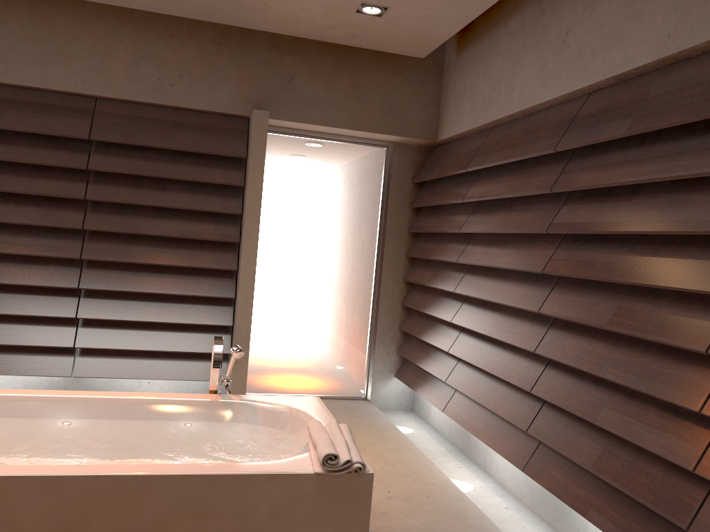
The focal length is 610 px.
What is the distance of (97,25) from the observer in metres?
3.90

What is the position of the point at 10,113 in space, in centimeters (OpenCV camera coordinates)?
(-213, -94, 379)

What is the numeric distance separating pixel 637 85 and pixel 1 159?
3.54 m

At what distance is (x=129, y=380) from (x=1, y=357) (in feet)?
2.57

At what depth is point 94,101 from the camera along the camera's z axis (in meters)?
3.99

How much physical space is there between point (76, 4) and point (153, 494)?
11.0 ft

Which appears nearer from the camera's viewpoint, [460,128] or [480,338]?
[480,338]

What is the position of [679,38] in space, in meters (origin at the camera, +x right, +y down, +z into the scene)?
(1.18, -0.83, 2.24)

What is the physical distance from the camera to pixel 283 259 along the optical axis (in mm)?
4567

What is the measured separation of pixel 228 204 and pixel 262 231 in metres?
0.46

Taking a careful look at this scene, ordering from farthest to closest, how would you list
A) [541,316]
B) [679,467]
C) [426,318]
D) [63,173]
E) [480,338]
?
[426,318] > [63,173] > [480,338] > [541,316] > [679,467]

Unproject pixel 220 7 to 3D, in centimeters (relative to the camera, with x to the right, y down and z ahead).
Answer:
(-78, -150, 357)

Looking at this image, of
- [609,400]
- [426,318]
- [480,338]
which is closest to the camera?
[609,400]

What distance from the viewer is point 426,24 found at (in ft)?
11.7

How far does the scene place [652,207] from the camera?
2.27 metres

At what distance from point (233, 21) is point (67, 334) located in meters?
2.24

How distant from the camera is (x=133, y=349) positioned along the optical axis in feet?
13.1

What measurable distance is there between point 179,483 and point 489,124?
2.82 m

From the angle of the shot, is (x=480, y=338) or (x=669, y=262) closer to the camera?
(x=669, y=262)

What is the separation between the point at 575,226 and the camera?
266 cm

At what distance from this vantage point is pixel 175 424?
2.46m

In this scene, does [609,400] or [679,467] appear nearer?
[679,467]

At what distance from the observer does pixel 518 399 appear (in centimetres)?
309
